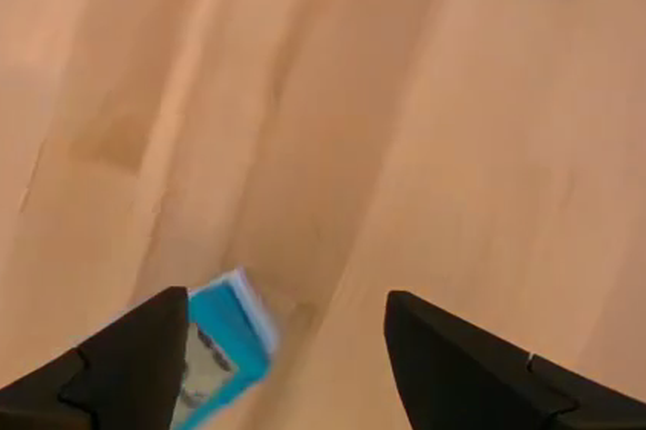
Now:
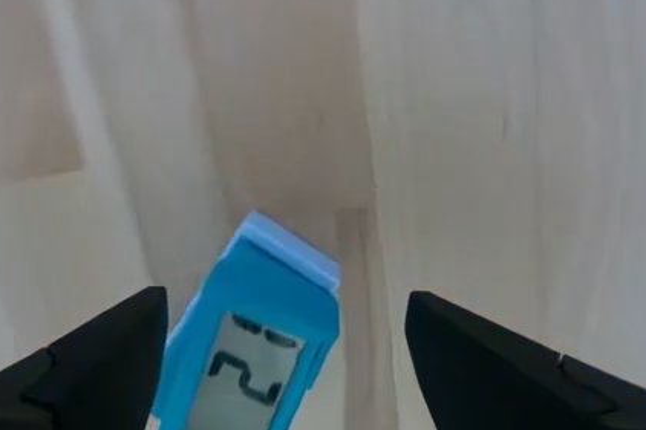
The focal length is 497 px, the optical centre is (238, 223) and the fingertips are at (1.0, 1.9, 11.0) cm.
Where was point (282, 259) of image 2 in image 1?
[243, 307]
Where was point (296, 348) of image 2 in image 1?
[229, 371]
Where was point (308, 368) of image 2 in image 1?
[232, 390]
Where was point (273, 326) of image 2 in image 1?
[221, 347]
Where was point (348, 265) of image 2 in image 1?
[287, 338]
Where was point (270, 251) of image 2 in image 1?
[238, 298]
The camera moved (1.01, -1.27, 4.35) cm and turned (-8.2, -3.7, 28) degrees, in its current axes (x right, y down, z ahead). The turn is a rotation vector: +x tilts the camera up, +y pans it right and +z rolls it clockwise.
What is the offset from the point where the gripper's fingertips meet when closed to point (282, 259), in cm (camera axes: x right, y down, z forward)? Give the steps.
Same point in image 1: (243, 307)
Lens distortion: small
Corrected for the turn = (243, 307) rotated by (8.2, 3.7, -28) degrees = (295, 218)
Shift in y = 218 - 259 = -41 px
Pixels from centre = 218 - 223 = -5 px
Depth = (focal length · move down - pixels from centre · move ahead) / shift = (497 · (-1.27) - (-5) · 4.35) / (-41) = (-631.19 - (-21.75)) / (-41) = -609.44 / (-41) = 14.9 cm
Right of the camera = (x - centre x) · depth / focal length = (282 - 238) · 14.9 / 497 = 1.3 cm
Down from the camera = (y - centre y) · depth / focal length = (259 - 223) · 14.9 / 497 = 1.1 cm
Offset = (right, down, depth) - fingertips = (1.3, 1.1, 14.9) - (1.0, 1.9, 11.0) = (0.3, -0.8, 3.9) cm
Between the fingers? no
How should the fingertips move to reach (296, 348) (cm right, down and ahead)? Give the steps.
Same point in image 1: (229, 371)
Lens distortion: small
Corrected for the turn = (229, 371) rotated by (8.2, 3.7, -28) degrees = (312, 279)
Shift in y = 279 - 348 = -69 px
Pixels from centre = 279 - 223 = 56 px
Depth = (focal length · move down - pixels from centre · move ahead) / shift = (497 · (-1.27) - 56 · 4.35) / (-69) = (-631.19 - 243.6) / (-69) = -874.79 / (-69) = 12.7 cm
Right of the camera = (x - centre x) · depth / focal length = (296 - 238) · 12.7 / 497 = 1.5 cm
Down from the camera = (y - centre y) · depth / focal length = (348 - 223) · 12.7 / 497 = 3.2 cm
Offset = (right, down, depth) - fingertips = (1.5, 3.2, 12.7) - (1.0, 1.9, 11.0) = (0.5, 1.3, 1.7) cm
Between the fingers? no
